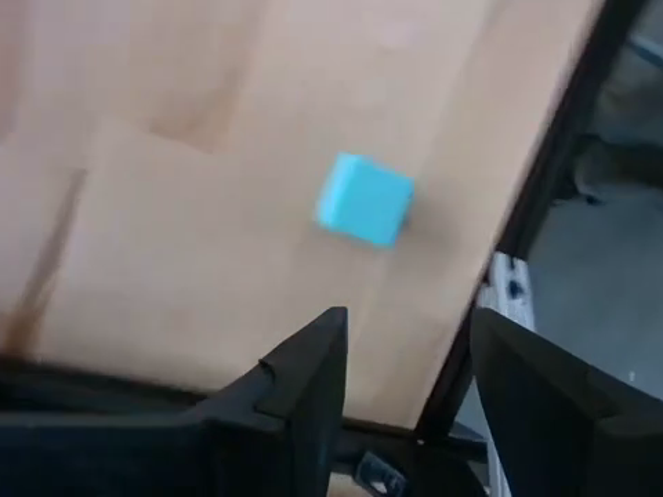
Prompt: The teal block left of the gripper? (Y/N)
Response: Y

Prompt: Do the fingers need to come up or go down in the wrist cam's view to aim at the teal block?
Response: I'd say up.

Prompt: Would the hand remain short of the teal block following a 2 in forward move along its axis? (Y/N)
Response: Y

